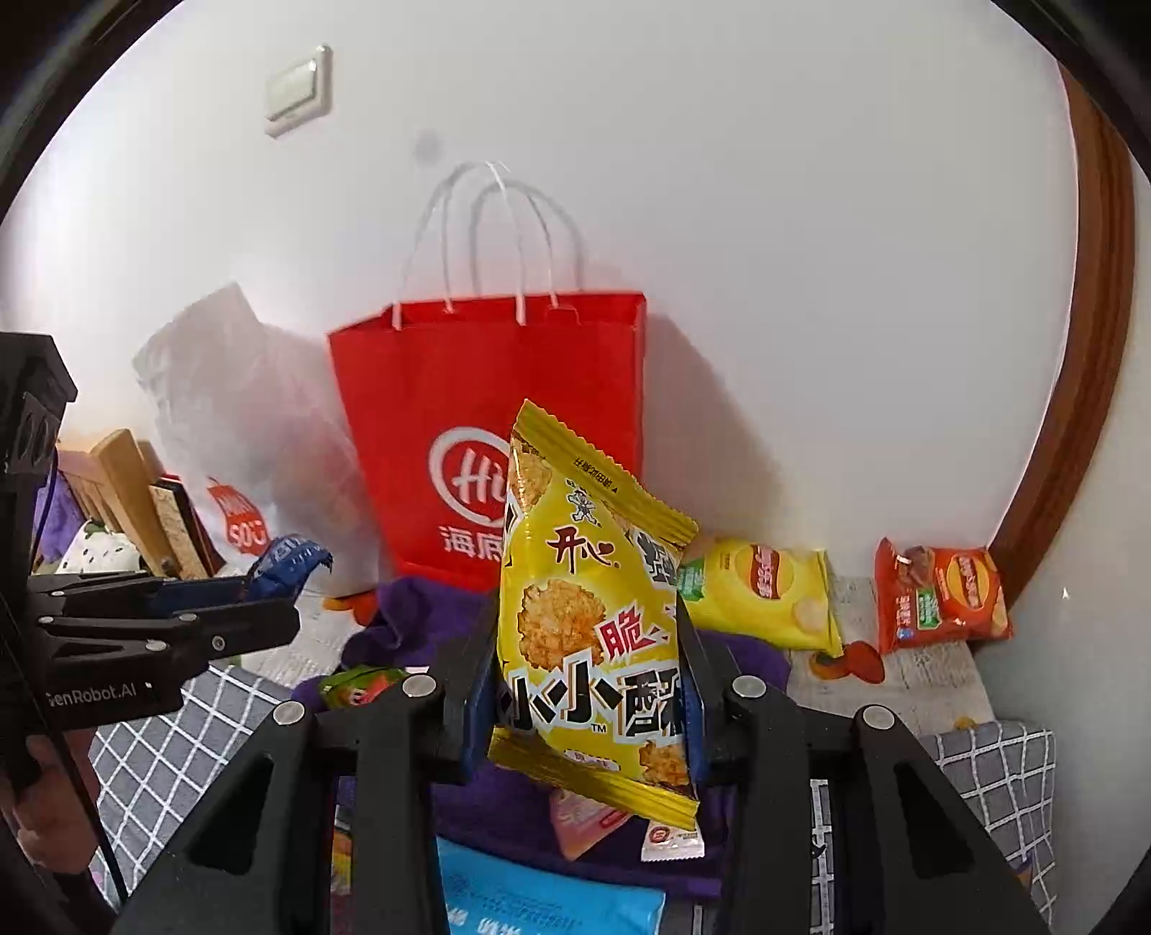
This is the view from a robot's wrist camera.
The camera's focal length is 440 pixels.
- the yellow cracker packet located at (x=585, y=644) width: 3.7 cm
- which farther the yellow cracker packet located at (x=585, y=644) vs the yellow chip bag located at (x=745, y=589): the yellow chip bag
